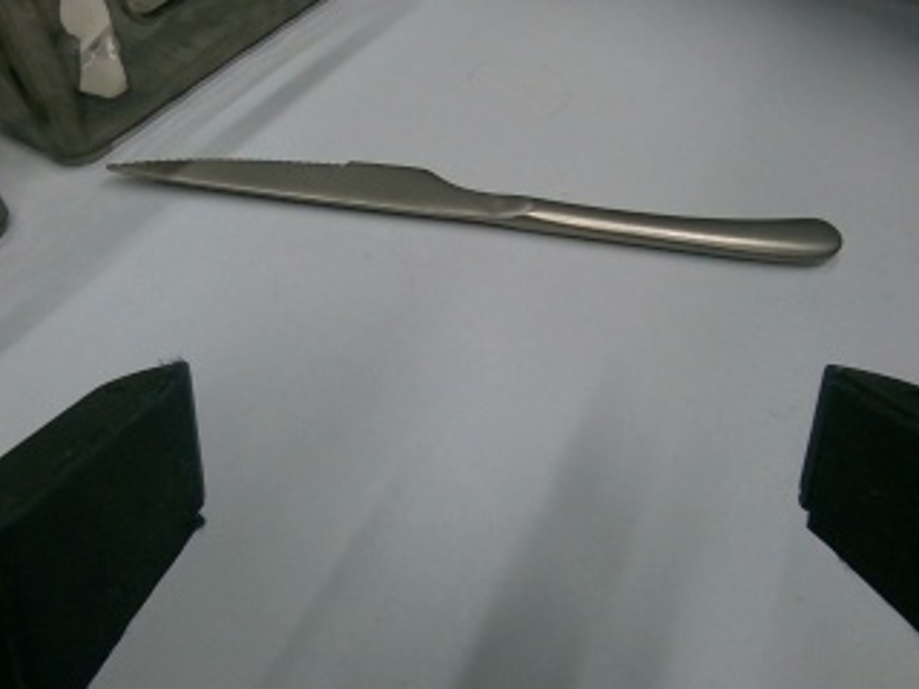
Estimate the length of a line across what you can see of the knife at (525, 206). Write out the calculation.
Physical span: about 21.6 cm
Edge pixels: (166, 160), (838, 247)
Span in pixels = sqrt((838 - 166)^2 + (247 - 160)^2) = 678 px
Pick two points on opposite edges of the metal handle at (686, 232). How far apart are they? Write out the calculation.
Physical span: about 11.2 cm
Edge pixels: (501, 219), (839, 244)
Span in pixels = sqrt((839 - 501)^2 + (244 - 219)^2) = 339 px
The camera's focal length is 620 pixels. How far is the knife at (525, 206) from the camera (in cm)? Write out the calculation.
Distance = focal length * physical span / span in pixels = 620 * 21.6 / 678 = 19.8 cm
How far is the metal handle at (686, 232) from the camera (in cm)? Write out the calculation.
Distance = focal length * physical span / span in pixels = 620 * 11.2 / 339 = 20.5 cm
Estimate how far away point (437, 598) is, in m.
0.129
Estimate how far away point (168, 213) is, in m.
0.184
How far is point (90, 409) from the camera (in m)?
0.075
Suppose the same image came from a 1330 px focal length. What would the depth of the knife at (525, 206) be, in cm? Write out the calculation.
Distance = focal length * physical span / span in pixels = 1330 * 21.6 / 678 = 42.4 cm
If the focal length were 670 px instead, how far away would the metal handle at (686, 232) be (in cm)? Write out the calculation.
Distance = focal length * physical span / span in pixels = 670 * 11.2 / 339 = 22.1 cm
